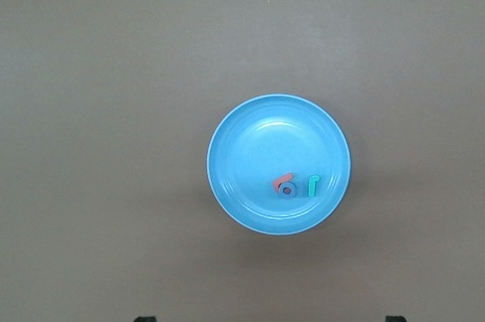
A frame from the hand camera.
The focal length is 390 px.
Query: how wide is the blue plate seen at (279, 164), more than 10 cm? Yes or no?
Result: Yes.
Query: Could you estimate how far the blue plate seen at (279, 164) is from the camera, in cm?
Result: 54.8
